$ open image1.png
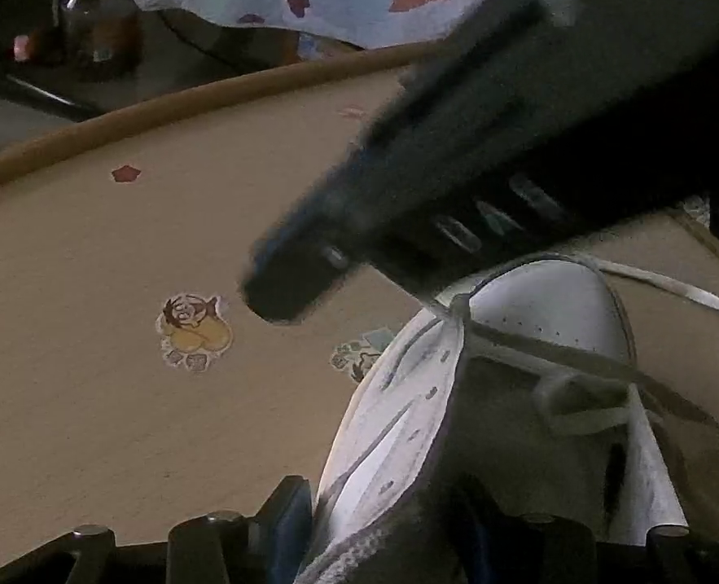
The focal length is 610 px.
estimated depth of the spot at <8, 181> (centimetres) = 26.3
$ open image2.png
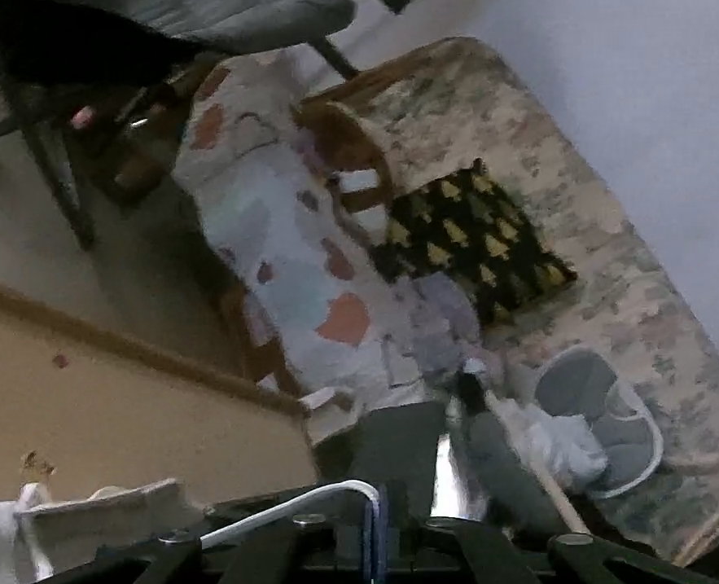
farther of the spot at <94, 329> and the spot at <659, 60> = spot at <659, 60>
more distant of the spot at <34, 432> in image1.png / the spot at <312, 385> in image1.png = spot at <312, 385> in image1.png
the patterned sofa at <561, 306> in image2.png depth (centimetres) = 137.9
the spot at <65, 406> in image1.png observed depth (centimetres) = 19.2
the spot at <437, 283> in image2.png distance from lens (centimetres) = 135.1
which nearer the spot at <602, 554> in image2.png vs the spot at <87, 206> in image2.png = spot at <602, 554> in image2.png
